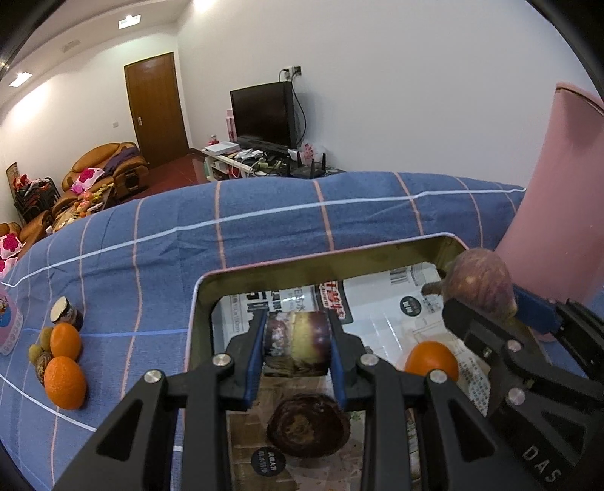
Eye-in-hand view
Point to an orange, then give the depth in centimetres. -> (430, 362), 10.2 cm
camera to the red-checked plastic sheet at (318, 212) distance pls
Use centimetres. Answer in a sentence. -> I can't see the red-checked plastic sheet here.
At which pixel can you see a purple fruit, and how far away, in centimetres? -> (477, 283), 8.7 cm
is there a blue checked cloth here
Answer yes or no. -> Yes
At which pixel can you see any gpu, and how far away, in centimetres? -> I can't spot any gpu.
